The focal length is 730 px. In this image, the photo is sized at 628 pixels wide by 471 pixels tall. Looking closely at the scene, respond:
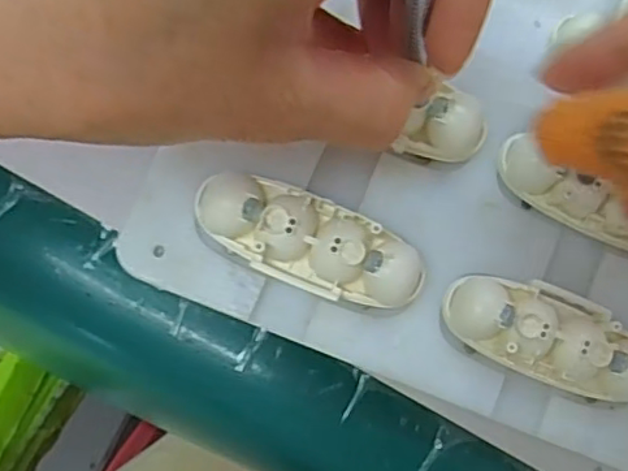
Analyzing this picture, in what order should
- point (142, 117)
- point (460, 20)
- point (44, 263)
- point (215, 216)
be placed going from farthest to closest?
point (44, 263), point (215, 216), point (460, 20), point (142, 117)

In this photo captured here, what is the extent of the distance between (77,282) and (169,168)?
4.9 centimetres

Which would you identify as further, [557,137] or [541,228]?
[541,228]

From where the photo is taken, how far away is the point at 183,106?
13.7cm

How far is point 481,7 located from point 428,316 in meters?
0.088

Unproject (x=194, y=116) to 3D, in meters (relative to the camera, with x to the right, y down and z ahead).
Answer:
(-0.021, -0.022, 0.140)

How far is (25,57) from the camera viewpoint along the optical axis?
0.407 ft

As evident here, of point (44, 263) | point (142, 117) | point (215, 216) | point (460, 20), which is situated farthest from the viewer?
point (44, 263)

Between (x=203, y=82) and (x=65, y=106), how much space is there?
0.075ft

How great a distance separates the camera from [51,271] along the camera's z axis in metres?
0.232

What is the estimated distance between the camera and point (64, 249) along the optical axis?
228 mm

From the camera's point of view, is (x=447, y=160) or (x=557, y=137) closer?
(x=557, y=137)

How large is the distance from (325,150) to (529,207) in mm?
63

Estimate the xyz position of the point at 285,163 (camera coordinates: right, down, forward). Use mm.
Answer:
(-7, -20, 211)

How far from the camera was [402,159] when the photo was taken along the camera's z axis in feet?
0.697

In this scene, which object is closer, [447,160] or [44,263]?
[447,160]

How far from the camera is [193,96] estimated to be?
13.6cm

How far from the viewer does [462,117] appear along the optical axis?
19.8cm

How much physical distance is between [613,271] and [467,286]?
4.8 cm

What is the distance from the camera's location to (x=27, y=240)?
9.02 inches

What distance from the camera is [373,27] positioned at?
0.194 m

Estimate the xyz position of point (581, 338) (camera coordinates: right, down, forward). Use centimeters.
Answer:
(7.4, 2.9, 19.2)

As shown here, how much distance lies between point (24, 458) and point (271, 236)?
1.155 feet
